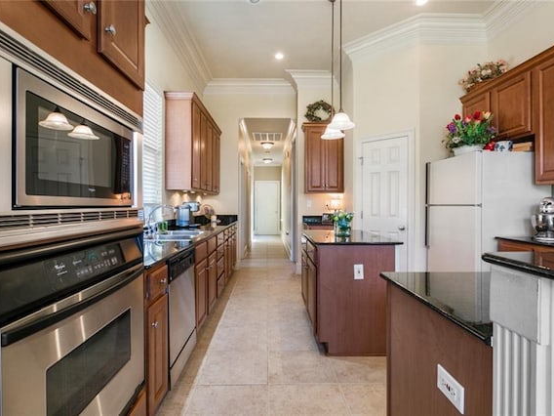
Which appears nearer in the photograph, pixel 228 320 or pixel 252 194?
pixel 228 320

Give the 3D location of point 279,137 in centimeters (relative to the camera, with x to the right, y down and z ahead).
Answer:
(6, -184, 804)

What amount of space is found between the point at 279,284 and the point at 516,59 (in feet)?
13.0

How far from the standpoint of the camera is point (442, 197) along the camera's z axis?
341 centimetres

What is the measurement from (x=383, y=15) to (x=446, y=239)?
2.72 metres

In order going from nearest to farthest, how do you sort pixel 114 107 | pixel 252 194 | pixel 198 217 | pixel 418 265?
pixel 114 107, pixel 418 265, pixel 198 217, pixel 252 194

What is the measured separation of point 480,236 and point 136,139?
9.83ft

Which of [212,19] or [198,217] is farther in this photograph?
[198,217]

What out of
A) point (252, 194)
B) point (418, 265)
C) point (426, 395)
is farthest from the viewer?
point (252, 194)

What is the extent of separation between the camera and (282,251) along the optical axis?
25.5 ft

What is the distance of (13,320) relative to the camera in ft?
2.31

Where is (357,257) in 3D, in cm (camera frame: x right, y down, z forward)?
(64, 39, 247)

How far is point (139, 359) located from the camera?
53.8 inches

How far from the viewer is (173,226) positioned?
12.9 feet

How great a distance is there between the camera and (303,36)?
4.17 metres

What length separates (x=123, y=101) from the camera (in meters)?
1.33

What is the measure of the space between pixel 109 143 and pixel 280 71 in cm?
465

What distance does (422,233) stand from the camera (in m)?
3.81

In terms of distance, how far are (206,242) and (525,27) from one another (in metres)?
3.97

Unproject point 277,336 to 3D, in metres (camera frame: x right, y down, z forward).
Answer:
(0.00, 1.18, 2.83)

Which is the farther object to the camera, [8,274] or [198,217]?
[198,217]

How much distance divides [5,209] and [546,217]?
3417mm

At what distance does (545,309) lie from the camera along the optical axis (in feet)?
1.81
